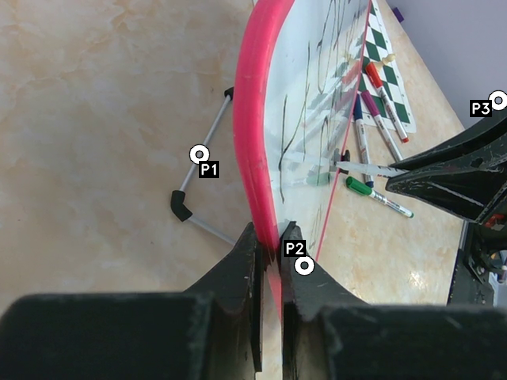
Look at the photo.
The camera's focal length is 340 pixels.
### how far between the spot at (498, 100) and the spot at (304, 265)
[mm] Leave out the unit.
873

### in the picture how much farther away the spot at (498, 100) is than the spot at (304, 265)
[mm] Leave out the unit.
644

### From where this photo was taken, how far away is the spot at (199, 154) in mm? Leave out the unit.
311

